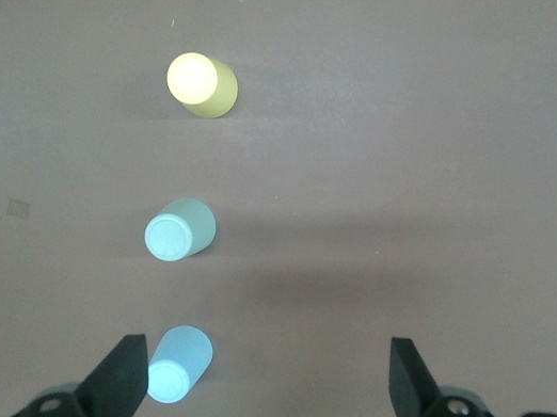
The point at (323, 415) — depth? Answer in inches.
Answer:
Around 23.3 in.
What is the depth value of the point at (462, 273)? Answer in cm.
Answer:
Roughly 55.0 cm from the viewpoint.
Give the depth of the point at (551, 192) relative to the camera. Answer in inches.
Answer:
It's 20.7 in away.
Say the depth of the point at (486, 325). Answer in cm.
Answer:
The camera is 55.8 cm from the point at (486, 325).
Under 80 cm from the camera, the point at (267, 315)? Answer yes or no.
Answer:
yes
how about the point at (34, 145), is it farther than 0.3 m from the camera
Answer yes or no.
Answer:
yes
